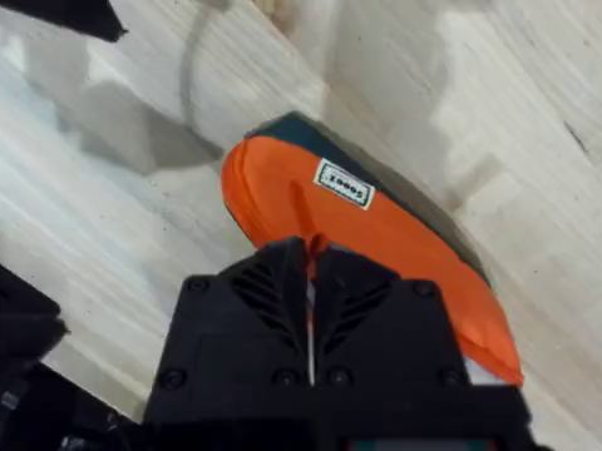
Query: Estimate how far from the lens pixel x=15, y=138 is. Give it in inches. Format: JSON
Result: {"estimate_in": 12.6}
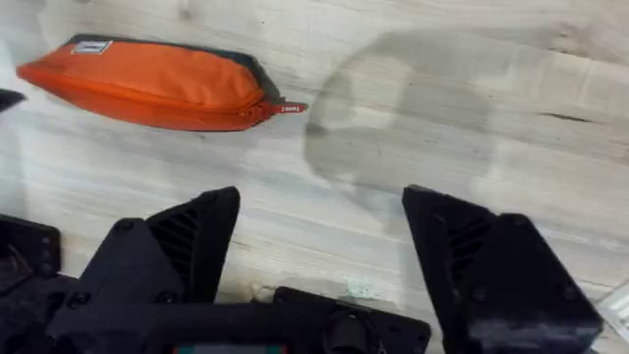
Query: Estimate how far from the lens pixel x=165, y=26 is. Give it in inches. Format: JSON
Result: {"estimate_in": 15.1}
